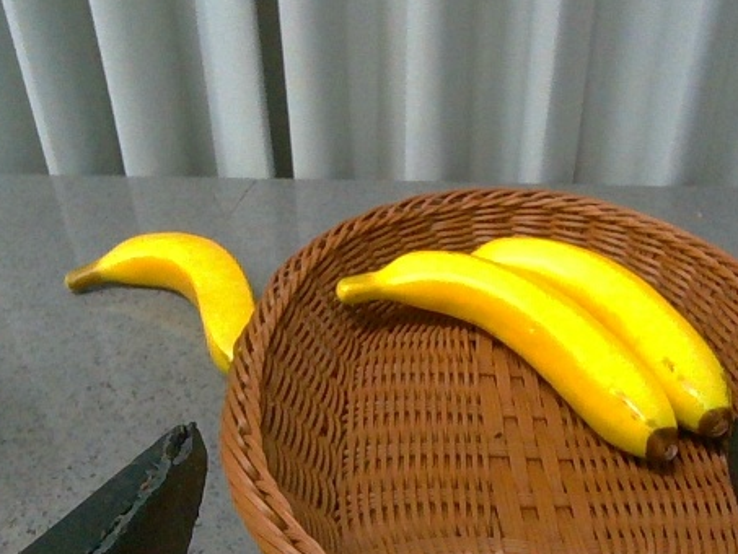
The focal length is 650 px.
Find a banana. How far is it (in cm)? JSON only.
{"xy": [554, 336], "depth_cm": 32.7}
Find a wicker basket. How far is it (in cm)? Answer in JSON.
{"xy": [432, 502], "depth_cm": 27.6}
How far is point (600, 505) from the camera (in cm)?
27.6
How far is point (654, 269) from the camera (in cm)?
38.6
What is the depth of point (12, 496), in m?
0.294
